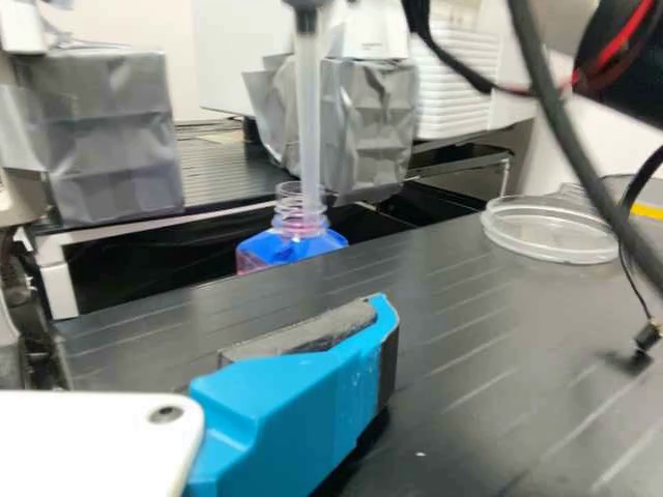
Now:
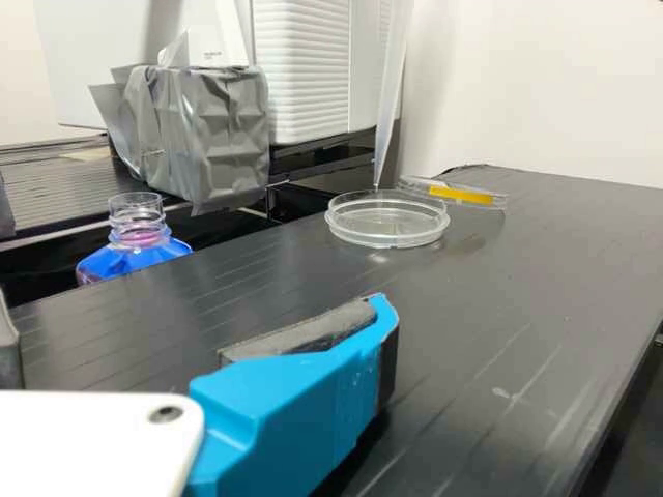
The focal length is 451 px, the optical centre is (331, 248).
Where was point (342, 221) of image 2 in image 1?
[500, 225]
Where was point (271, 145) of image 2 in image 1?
[414, 140]
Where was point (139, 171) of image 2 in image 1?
[280, 158]
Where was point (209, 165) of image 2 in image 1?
[357, 157]
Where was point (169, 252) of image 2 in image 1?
[329, 243]
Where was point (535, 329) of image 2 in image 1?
out of view
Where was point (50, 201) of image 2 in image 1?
[203, 181]
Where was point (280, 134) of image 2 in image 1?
[423, 128]
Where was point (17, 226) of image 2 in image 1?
[185, 204]
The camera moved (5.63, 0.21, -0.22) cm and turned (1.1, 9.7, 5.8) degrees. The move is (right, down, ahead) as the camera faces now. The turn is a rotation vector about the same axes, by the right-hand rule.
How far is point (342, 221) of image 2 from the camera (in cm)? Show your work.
Match in image 1: (500, 225)
Lens distortion: small
With the camera's turn undone = (500, 225) rotated by (-1.1, -9.7, -5.8) degrees = (415, 222)
Shift in x = 415 - 342 = 73 px
Pixels from centre = 415 - 331 = 84 px
Depth = (focal length × move right - pixels from centre × move ahead) / shift = (451 × 5.63 - 84 × (-0.22)) / 73 = (2539.13 - (-18.48)) / 73 = 2557.61 / 73 = 35.0 cm
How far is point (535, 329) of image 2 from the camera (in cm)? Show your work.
Match in image 1: out of view, so can't triangulate
Depth ≈ 21.1 cm
